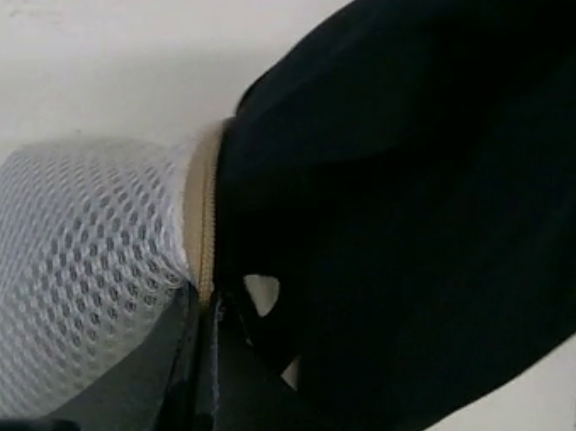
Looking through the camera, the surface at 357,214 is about 6 inches away.
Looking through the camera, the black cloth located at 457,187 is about 6 inches away.
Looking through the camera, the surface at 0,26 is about 12 inches away.
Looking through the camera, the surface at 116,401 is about 3 inches away.
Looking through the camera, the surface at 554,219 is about 7 inches away.
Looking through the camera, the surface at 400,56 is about 6 inches away.
